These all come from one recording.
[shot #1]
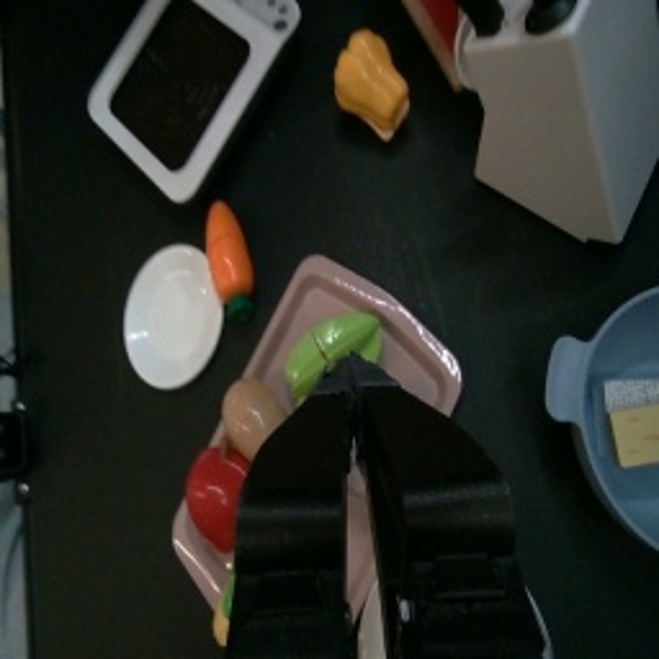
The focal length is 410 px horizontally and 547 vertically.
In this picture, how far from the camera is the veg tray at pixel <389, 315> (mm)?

319 millimeters

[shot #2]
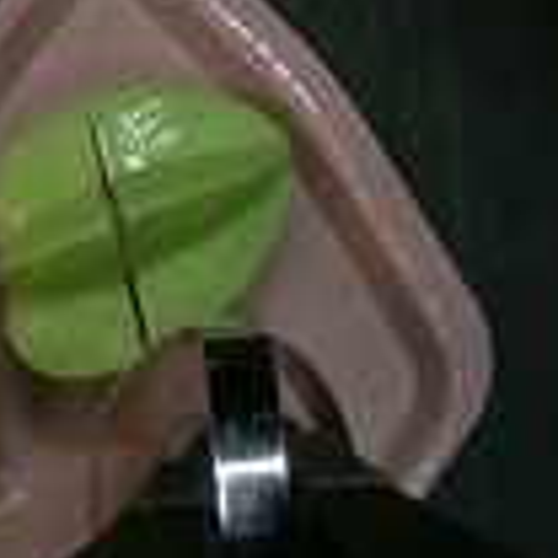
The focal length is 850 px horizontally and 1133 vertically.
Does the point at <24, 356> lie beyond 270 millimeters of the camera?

Nope

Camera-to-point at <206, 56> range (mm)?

237 millimeters

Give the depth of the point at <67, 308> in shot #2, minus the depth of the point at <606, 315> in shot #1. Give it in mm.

-83 millimeters

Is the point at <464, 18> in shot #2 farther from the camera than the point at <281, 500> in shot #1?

Yep

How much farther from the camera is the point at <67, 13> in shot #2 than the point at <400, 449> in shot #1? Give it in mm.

148 millimeters

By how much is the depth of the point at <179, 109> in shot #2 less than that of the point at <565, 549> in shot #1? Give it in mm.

48 millimeters

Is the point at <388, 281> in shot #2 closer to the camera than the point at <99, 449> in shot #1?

Yep

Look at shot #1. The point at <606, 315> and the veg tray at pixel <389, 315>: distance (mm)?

158 millimeters

